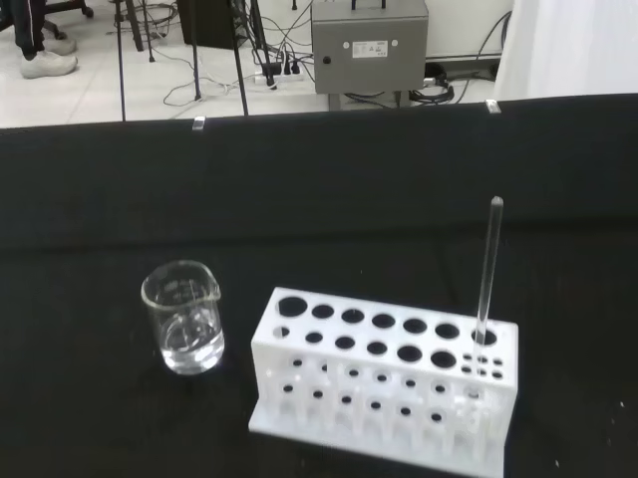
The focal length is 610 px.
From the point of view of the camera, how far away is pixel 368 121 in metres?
1.018

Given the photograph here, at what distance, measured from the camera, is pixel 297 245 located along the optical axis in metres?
0.780

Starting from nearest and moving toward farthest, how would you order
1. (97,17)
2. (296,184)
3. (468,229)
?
(468,229) < (296,184) < (97,17)

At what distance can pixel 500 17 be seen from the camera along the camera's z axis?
2747 mm

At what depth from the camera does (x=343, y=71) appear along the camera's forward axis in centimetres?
245.6

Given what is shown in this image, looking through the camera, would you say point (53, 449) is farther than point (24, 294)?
No

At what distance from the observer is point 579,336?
25.39 inches

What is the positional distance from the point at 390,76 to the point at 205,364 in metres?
2.042

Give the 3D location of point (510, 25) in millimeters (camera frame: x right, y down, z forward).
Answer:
(507, -578, 1649)

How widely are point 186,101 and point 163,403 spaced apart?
2314 mm

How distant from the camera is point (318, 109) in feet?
8.663

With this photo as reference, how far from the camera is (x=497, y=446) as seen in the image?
1.761 feet

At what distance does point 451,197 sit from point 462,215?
4.2 centimetres

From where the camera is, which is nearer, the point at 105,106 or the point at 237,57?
the point at 237,57

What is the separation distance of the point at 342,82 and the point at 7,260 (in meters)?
1.893

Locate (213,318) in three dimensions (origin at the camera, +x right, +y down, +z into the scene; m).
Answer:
(-0.107, 0.078, 0.606)

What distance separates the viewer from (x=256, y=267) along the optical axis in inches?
29.51

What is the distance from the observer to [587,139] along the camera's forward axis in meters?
0.945

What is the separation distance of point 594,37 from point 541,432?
1034 mm

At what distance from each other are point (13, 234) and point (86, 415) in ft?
1.117

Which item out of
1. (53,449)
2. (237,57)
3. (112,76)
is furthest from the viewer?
(112,76)

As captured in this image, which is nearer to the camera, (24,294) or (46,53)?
(24,294)

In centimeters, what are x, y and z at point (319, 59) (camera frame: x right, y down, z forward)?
(-1.0, -72.0, 242.5)
